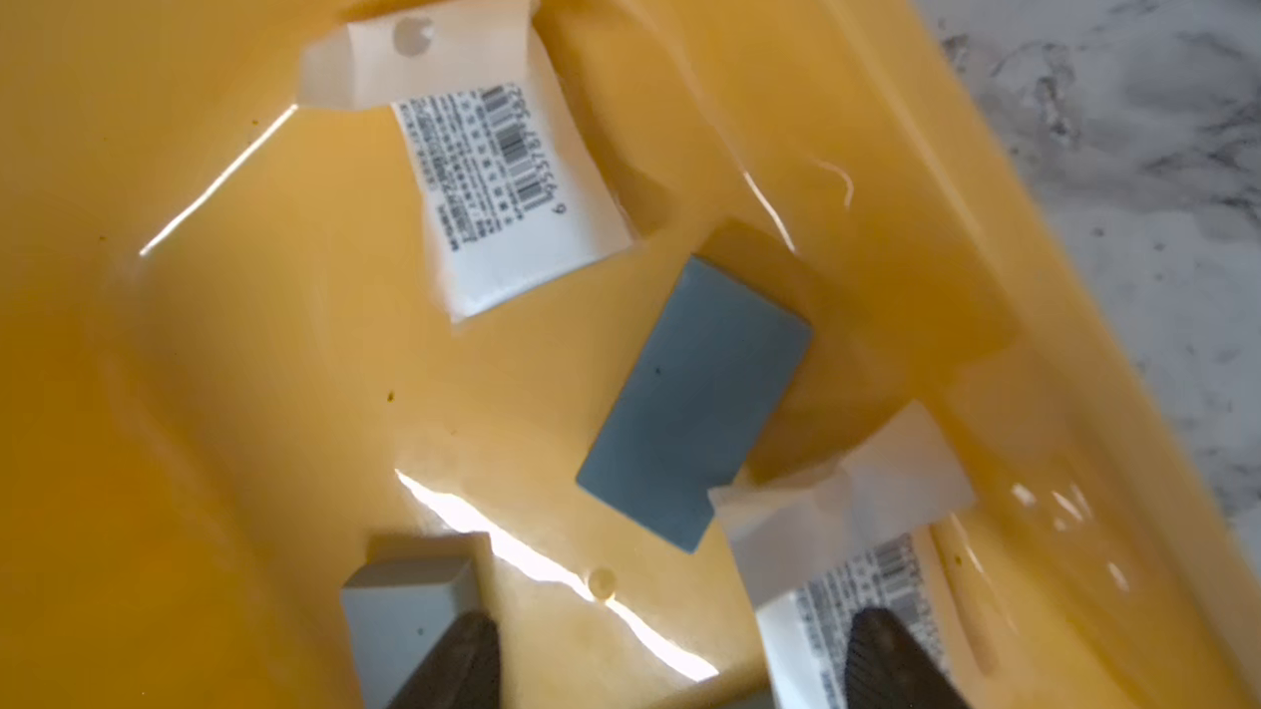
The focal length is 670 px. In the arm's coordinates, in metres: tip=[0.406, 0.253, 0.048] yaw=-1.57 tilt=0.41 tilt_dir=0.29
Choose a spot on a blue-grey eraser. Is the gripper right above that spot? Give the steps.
Blue-grey eraser: pixel (726, 345)
Going straight down, the gripper lands at: (677, 562)
Gap right in the image ≈ 0.008 m
Gap up in the image ≈ 0.037 m
Image right, in the arm's axes = (cos(yaw), sin(yaw)) = (cos(-1.57), sin(-1.57)) = (0.001, -1.000)
Image up, in the arm's axes = (-sin(yaw), cos(yaw)) = (1.000, 0.001)
Move = gap right * image right + gap up * image up = 0.008 * (0.001, -1.000) + 0.037 * (1.000, 0.001) = (0.037, -0.008) m
Goal = tip + move = (0.406, 0.253) + (0.037, -0.008) = (0.443, 0.245) m
Length of the move = sqrt(0.037^2 + (-0.008)^2) = 0.038 m
Lined up (within 0.02 m)? 0.038 >= 0.02, so no
